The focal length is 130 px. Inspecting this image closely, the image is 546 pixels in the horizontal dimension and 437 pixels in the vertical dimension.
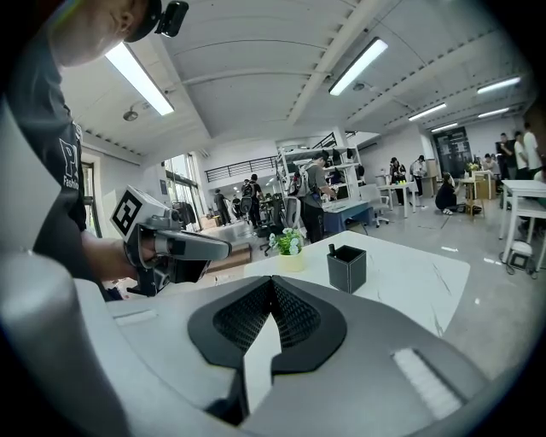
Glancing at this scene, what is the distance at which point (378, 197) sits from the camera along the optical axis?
248.3 centimetres

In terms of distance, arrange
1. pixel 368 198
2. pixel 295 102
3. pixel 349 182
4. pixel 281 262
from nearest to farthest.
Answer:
1. pixel 281 262
2. pixel 295 102
3. pixel 368 198
4. pixel 349 182

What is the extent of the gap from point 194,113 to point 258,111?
1.289 m

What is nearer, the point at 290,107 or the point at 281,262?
the point at 281,262

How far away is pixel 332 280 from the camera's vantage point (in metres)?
0.373

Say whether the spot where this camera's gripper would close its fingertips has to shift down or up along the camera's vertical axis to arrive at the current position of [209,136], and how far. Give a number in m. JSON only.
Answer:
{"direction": "up", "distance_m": 1.690}

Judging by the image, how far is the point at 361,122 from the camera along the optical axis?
2.995 metres

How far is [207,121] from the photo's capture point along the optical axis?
2.073 m

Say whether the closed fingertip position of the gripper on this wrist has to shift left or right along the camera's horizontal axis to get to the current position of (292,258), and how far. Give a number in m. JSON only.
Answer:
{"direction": "right", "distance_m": 0.084}

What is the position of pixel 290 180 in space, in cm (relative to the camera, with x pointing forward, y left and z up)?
(239.7, -31.8, 63.2)

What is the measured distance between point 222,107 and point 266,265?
262.3cm

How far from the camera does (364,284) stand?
33.0cm

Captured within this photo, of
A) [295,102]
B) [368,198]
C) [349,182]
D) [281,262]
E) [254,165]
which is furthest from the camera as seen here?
[254,165]

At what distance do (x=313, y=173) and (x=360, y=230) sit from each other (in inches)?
67.14

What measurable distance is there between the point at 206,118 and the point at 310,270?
2.911 m

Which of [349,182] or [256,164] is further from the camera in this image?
[256,164]

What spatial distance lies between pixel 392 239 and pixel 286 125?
3.259 metres

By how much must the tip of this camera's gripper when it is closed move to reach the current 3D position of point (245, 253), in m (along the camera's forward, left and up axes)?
(2.412, 0.572, -0.748)

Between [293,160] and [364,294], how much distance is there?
2.909 m

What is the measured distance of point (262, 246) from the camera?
2783 mm

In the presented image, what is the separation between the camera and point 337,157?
8.314 ft

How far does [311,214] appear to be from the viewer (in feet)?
5.450

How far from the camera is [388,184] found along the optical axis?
8.601 feet

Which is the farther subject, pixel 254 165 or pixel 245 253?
pixel 254 165

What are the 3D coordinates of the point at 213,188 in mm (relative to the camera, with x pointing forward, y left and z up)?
(4347, 2163, 918)

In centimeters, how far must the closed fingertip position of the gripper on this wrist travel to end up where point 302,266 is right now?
46.7

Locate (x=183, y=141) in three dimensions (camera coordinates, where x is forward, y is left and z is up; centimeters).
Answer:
(230.6, 200.6, 161.7)
